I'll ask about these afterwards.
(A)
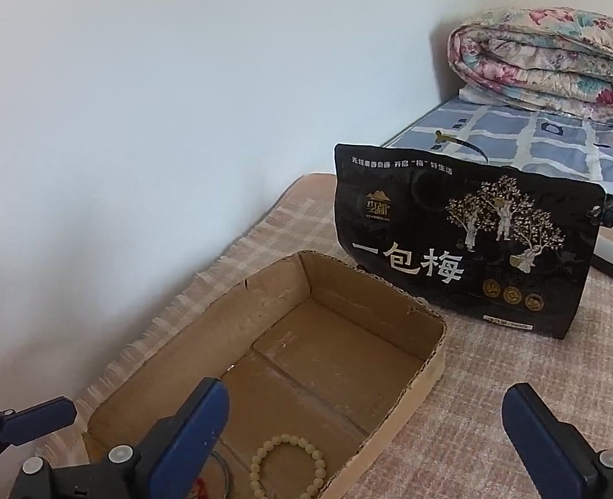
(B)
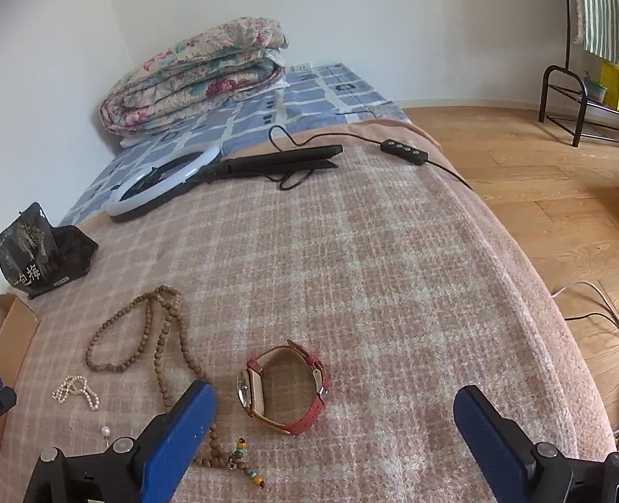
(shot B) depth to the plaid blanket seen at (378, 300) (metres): 0.221
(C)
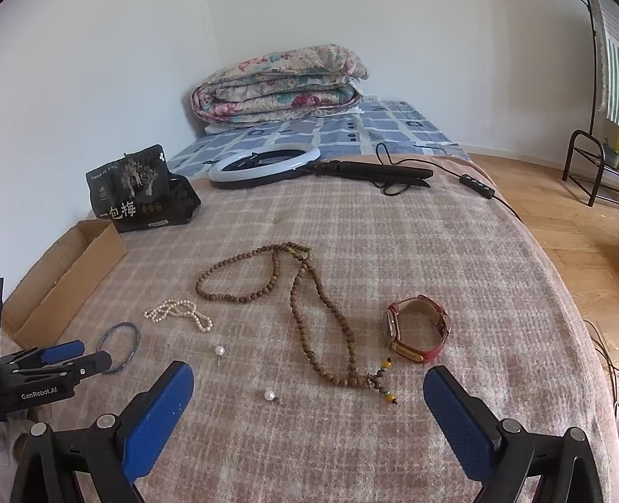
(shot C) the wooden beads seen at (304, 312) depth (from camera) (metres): 0.254
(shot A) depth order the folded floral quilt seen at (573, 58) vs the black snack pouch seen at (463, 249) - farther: folded floral quilt
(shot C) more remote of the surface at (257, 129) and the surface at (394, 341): surface at (257, 129)
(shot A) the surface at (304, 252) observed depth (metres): 0.321
